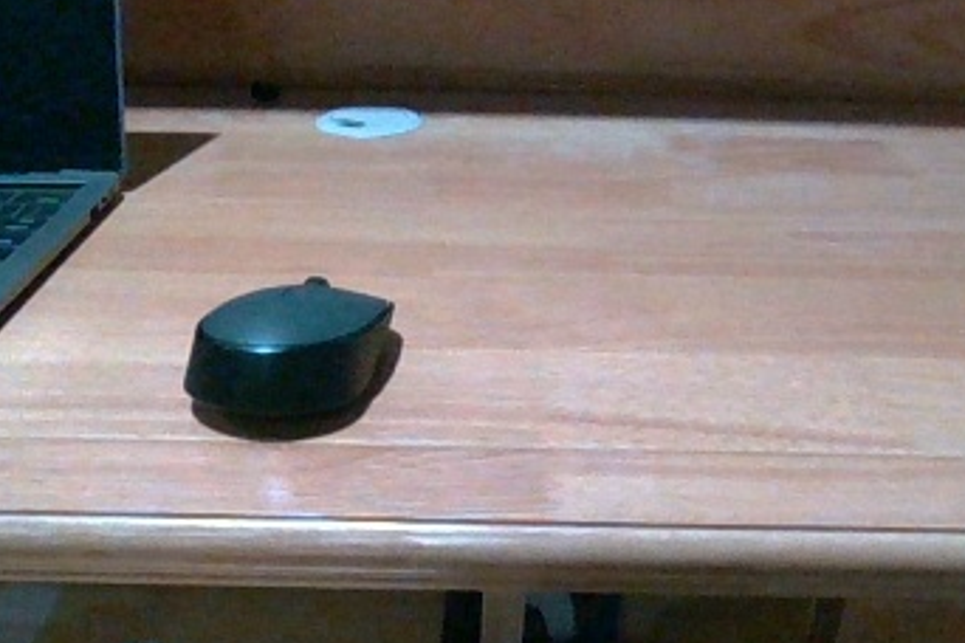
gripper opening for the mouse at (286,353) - 6.4 centimetres
